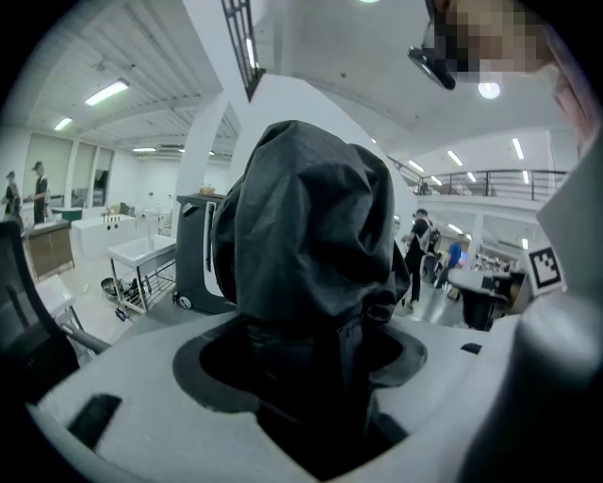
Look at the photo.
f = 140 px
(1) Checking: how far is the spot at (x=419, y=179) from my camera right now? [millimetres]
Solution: 4385 millimetres
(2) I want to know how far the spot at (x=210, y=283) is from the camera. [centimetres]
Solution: 105.2 centimetres
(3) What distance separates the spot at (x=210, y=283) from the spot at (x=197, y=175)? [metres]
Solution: 1.202 metres
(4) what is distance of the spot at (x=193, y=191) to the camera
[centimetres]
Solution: 133.9 centimetres
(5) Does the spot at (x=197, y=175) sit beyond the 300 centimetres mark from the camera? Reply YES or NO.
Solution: NO
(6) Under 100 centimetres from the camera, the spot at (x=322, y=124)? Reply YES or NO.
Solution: NO
